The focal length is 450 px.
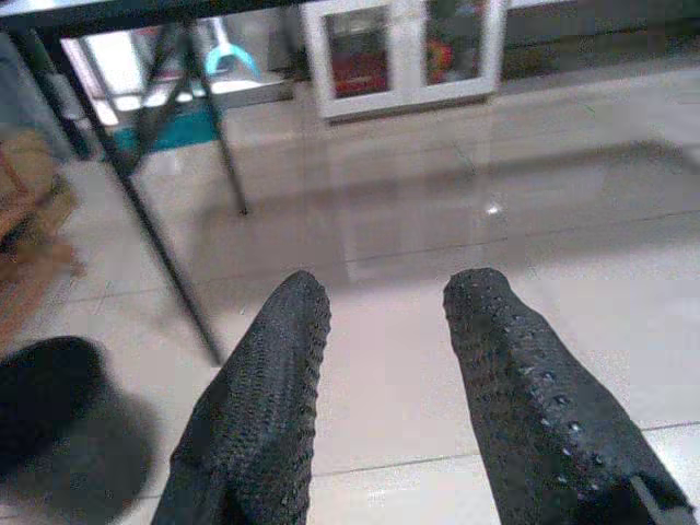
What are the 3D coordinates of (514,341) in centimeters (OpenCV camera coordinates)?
(2.4, 1.2, 6.8)

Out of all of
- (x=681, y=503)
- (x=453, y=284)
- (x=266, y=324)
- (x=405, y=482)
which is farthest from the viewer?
(x=405, y=482)

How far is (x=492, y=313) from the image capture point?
0.246 ft

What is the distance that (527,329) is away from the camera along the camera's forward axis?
0.228ft

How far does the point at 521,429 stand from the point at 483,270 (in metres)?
0.035

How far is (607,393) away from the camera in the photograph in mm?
61

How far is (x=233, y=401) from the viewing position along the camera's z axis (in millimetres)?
61

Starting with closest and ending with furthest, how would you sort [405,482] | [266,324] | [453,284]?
[266,324] < [453,284] < [405,482]

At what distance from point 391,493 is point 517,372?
0.729m

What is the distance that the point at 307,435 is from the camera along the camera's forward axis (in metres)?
0.066

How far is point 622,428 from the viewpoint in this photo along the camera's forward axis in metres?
0.056

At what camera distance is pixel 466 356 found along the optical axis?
8.4 cm

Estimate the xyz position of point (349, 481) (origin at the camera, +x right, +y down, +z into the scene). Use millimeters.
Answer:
(-9, 361, 724)

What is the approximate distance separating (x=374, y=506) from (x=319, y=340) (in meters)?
0.713

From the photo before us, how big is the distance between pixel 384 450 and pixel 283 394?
758 mm

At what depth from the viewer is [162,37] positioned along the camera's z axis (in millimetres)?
672

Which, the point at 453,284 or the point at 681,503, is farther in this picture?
the point at 453,284

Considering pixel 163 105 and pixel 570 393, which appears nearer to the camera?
pixel 570 393

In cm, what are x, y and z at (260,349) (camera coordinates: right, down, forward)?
(-1.5, 1.3, 6.8)

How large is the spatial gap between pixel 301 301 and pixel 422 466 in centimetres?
73.4

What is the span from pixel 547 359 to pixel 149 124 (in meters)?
0.846

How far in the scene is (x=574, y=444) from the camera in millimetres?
56

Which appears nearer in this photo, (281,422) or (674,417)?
(281,422)
